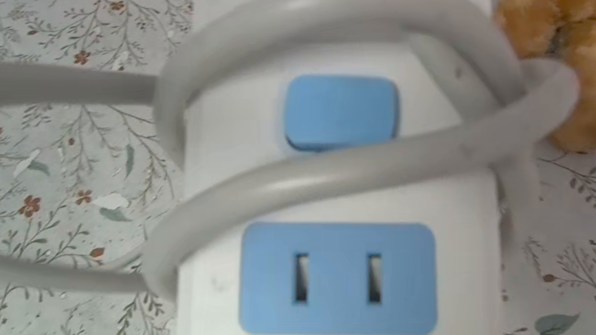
I need the length of the blue button at pixel <340, 110>. (in inches) Just the number.

0.8

How wide should I open the fingers to get around the blue button at pixel <340, 110>? (in inches) Just the number.

0.5

